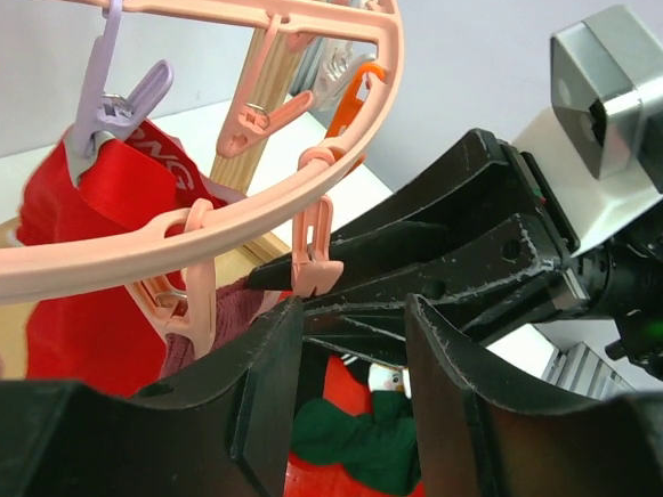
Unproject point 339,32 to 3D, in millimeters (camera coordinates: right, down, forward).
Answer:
(3, -92, 190)

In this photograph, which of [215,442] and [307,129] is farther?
[307,129]

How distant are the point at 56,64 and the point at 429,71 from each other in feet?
1.76

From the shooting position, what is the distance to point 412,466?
0.50 m

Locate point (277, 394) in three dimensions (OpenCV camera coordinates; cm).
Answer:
(-1.3, 3.5, 10.8)

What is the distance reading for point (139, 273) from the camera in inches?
4.36

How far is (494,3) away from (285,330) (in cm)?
69.3

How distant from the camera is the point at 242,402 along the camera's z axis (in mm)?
77

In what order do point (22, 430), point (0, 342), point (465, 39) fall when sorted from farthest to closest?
1. point (465, 39)
2. point (0, 342)
3. point (22, 430)

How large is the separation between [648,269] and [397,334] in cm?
13.0

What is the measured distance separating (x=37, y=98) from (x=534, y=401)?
2.085 ft

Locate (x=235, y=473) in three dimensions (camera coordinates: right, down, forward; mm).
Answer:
(-16, 37, 74)

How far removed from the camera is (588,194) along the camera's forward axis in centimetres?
15.7

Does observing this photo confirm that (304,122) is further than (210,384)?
Yes

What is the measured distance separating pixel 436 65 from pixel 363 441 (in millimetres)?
589

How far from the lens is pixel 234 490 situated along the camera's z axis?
0.07m

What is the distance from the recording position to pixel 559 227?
16.6cm

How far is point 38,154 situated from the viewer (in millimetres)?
575

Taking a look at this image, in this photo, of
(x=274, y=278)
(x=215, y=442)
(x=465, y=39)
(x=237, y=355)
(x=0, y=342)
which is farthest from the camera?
(x=465, y=39)

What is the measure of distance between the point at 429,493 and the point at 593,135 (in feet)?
0.39

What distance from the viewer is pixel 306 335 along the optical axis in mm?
196

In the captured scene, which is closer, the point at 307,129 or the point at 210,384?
the point at 210,384

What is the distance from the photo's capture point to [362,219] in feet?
0.65
